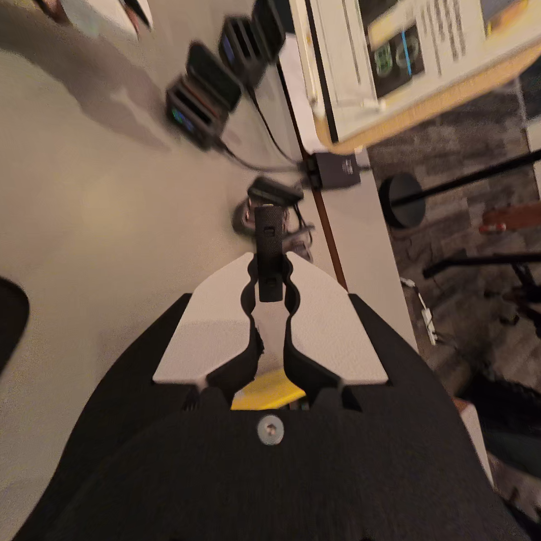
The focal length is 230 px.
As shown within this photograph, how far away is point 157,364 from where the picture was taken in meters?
0.067

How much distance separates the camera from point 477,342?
191.1 centimetres

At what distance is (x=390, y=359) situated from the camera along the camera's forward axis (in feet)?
0.224

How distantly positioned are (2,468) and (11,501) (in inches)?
1.51

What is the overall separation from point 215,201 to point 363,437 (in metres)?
0.356

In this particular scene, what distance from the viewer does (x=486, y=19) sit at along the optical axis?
21.8 centimetres

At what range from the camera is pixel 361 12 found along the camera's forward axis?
0.907ft

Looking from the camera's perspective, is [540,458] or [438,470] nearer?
[438,470]

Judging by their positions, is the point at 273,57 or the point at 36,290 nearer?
the point at 36,290

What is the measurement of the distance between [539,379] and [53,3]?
4.032 metres

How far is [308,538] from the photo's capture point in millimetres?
37

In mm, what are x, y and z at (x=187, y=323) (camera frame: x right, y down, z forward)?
(-29, 19, 81)

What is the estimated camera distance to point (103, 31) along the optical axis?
0.303 meters

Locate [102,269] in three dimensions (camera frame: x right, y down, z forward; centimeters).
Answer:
(-21.5, -0.2, 29.0)

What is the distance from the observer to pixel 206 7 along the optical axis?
0.365 metres

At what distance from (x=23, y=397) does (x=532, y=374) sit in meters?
3.771

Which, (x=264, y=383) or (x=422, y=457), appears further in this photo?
(x=264, y=383)
